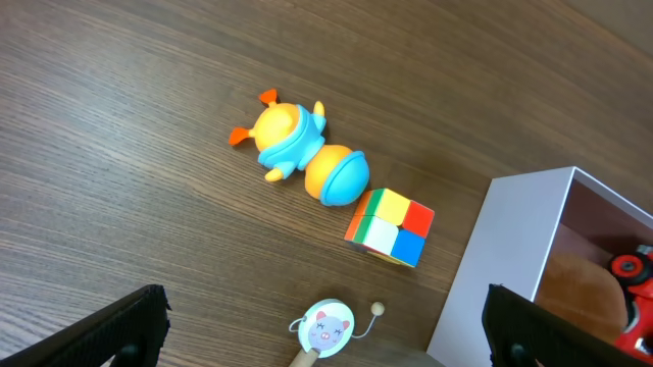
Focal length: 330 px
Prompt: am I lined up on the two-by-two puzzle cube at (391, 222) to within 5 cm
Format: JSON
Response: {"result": false}

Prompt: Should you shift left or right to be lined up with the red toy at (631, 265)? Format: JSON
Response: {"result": "right"}

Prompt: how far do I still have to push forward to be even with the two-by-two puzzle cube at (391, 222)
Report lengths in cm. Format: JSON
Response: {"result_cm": 15.4}

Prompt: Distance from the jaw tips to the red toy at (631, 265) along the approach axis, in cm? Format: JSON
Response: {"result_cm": 18.9}

